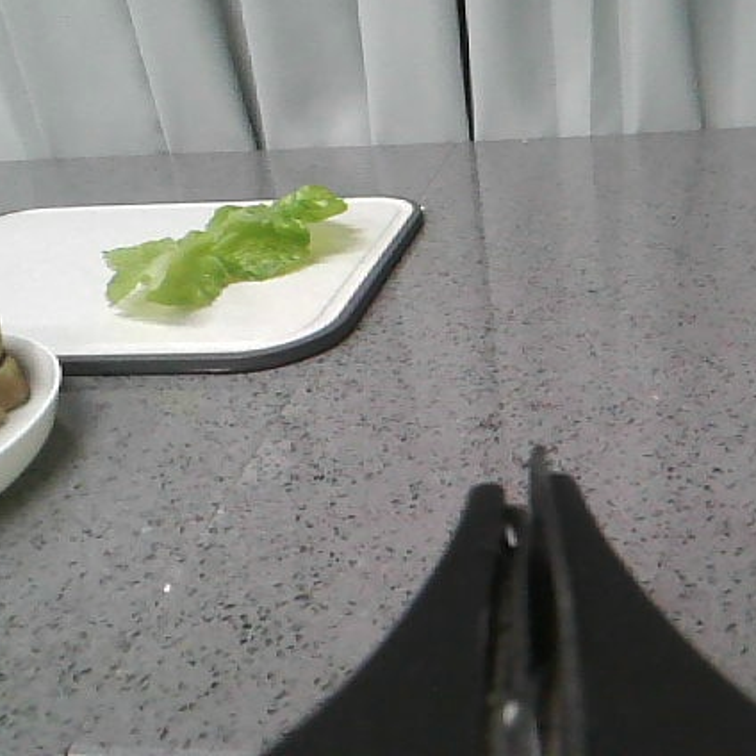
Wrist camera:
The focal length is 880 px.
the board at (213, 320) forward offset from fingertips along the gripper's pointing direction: 0.30 m
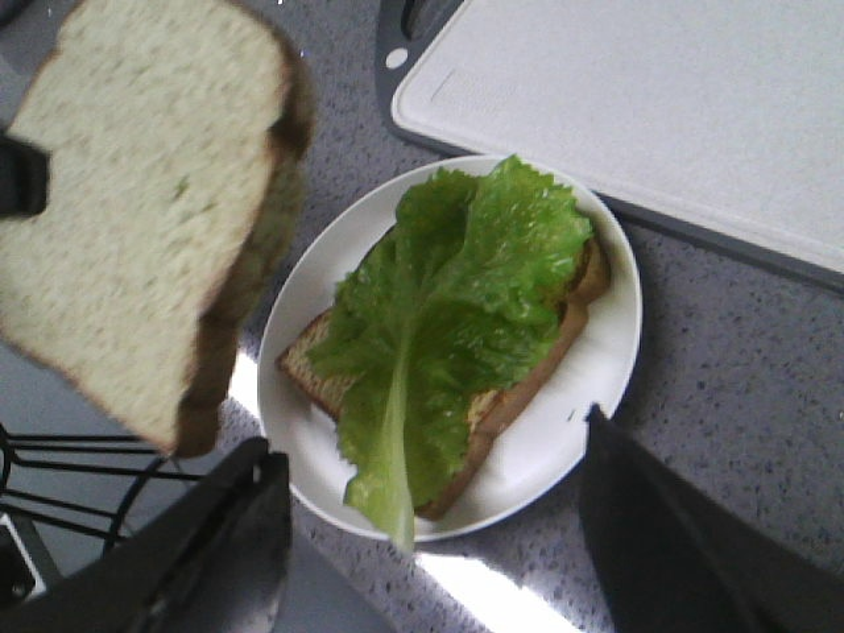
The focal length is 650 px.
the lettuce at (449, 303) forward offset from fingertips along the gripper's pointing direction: 0.14 m
